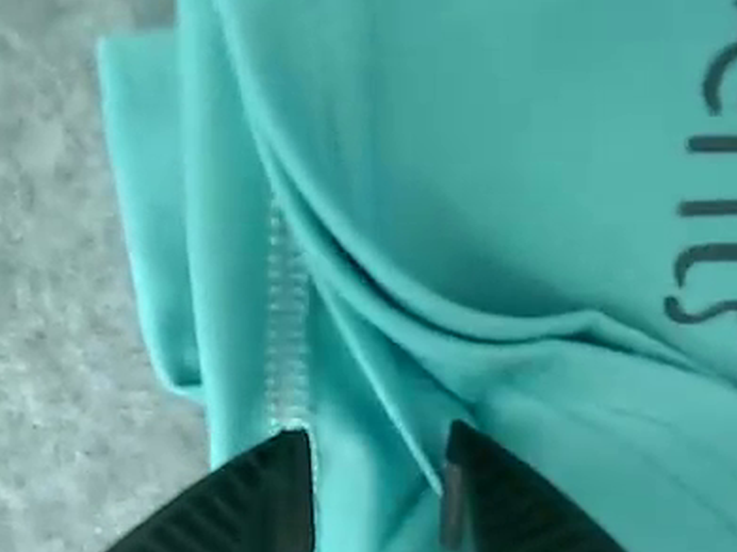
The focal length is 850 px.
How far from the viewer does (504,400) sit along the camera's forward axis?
124mm

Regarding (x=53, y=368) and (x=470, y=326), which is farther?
(x=53, y=368)

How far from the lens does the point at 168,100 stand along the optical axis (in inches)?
4.35

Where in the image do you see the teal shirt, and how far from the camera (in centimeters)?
(551,144), 11.0 centimeters

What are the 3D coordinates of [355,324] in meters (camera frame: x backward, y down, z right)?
(-0.117, 0.007, -0.002)

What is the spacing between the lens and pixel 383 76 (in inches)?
4.13

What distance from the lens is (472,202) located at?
0.372 ft

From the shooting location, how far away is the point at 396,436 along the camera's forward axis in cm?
12.7

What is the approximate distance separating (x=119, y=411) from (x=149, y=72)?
7.2cm

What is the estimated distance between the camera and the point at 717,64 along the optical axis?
10.6cm

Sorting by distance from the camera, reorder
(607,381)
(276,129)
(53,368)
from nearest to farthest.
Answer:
1. (276,129)
2. (607,381)
3. (53,368)

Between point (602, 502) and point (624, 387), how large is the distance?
0.018 metres

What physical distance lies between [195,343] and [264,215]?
0.074 feet

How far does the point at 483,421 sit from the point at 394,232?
33 millimetres

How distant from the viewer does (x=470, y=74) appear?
0.347ft

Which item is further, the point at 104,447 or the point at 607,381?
the point at 104,447

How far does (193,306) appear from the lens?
0.392ft

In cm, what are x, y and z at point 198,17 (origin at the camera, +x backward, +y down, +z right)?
(-10.2, -3.0, -2.0)
